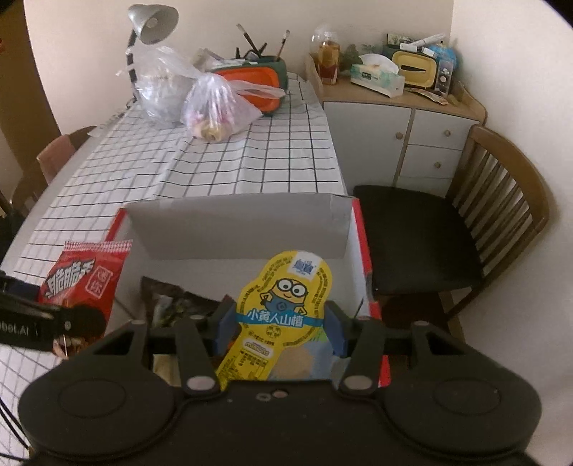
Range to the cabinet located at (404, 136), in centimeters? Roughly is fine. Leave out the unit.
74

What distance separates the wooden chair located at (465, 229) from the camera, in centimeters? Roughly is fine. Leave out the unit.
78

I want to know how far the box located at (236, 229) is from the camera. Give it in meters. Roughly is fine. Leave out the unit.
0.31

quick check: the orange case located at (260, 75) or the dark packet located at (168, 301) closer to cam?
dark packet

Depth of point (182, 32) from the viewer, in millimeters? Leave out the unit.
717

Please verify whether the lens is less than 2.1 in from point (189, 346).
No.

